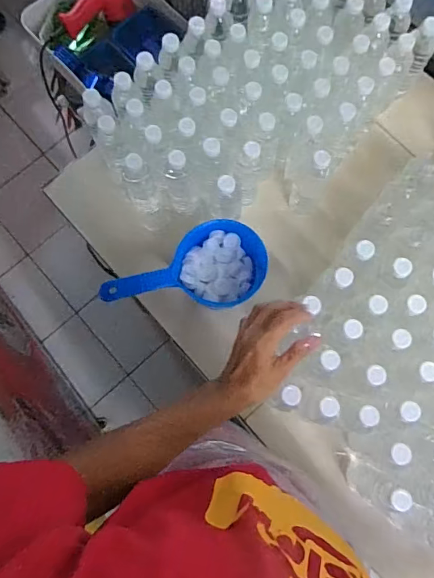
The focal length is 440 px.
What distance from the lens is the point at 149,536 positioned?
290 millimetres

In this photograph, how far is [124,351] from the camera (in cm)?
168.0

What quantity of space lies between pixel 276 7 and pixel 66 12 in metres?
0.56

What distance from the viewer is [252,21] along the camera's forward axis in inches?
31.91

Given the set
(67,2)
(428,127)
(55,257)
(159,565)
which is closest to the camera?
(159,565)

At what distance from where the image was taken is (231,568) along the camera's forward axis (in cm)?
27.3

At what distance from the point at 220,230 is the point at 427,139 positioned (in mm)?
542

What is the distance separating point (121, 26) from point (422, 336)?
1018 millimetres

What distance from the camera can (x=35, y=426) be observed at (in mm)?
1023

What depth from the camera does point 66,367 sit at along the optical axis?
161.7 centimetres

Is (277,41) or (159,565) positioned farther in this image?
(277,41)

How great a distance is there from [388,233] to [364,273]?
0.08 metres

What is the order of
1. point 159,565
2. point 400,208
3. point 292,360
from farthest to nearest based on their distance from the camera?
point 400,208 → point 292,360 → point 159,565

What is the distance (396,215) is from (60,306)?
4.684 feet

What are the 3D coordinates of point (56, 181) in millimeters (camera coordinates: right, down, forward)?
(-335, -225, 913)

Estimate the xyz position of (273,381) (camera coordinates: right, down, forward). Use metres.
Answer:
(0.067, 0.109, 0.517)

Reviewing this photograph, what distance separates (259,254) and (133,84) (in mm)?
372

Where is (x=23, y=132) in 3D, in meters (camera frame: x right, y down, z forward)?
(-0.795, -0.642, 1.791)

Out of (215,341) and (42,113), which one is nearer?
(215,341)

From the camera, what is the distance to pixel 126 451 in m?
0.46

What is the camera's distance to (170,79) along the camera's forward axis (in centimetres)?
78.1

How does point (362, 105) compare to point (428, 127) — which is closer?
point (362, 105)

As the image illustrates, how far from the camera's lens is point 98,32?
1.09 meters
